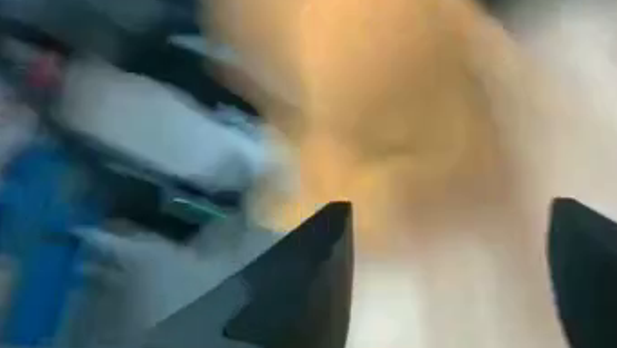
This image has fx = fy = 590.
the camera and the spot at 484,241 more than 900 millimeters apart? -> Nope
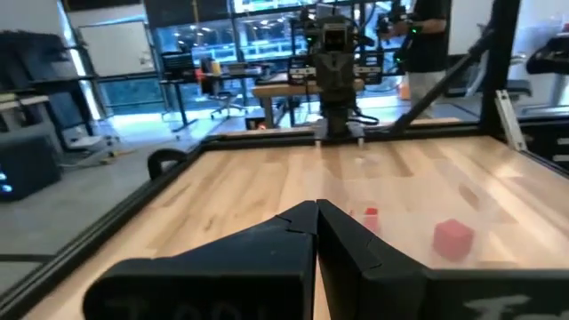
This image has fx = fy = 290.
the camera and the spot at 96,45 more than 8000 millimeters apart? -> Nope
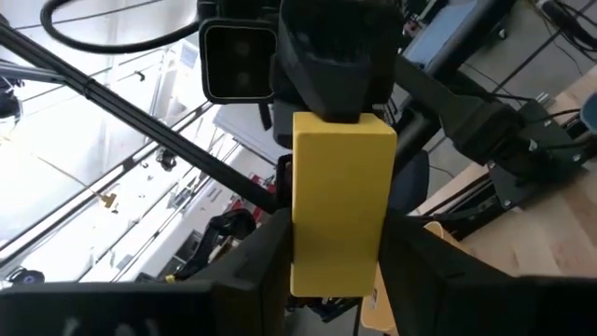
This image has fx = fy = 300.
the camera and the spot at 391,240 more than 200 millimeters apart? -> Nope
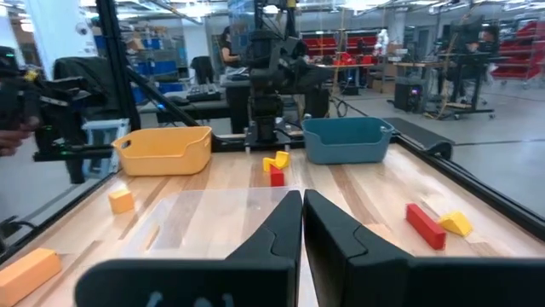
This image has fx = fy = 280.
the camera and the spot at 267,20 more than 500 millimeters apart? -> Yep
